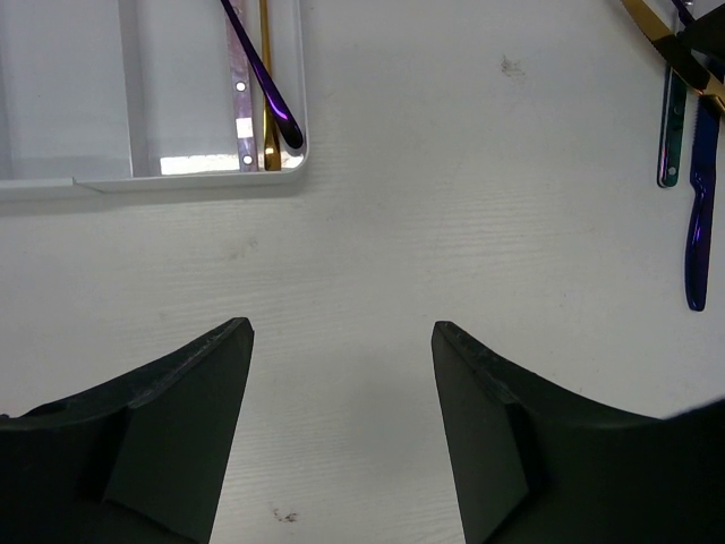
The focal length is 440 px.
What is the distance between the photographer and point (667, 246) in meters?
0.34

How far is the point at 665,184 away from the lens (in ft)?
1.10

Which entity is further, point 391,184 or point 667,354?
point 667,354

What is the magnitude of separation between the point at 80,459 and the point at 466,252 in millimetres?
285

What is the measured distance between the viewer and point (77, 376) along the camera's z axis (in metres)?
0.28

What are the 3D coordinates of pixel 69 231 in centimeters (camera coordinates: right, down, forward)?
(-18.4, -3.0, 28.0)

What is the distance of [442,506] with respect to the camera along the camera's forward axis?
32.2 centimetres

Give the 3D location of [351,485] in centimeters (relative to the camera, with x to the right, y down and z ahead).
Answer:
(-0.5, 14.6, 31.1)

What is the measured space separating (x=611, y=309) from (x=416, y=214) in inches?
6.66

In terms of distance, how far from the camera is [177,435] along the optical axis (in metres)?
0.09

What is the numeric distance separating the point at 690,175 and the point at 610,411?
0.36 metres

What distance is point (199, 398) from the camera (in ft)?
0.34

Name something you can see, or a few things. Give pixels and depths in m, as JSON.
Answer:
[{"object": "purple utensil", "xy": [257, 68], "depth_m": 0.277}, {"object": "white tray", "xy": [192, 179], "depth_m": 0.272}, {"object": "gold utensil", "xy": [271, 145], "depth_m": 0.286}]

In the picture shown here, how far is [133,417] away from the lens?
73 mm

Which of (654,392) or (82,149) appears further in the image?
(654,392)

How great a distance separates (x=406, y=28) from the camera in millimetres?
305

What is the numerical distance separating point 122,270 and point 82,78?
12.2 cm
